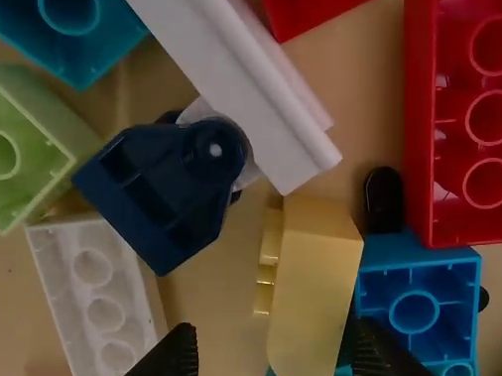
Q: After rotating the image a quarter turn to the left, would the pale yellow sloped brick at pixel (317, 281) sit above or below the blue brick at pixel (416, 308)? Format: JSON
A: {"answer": "below"}
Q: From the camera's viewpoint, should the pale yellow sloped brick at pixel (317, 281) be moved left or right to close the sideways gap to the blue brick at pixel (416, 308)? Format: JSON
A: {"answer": "right"}
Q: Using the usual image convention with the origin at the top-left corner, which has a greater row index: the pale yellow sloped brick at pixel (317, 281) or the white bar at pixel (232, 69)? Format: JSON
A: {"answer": "the pale yellow sloped brick"}
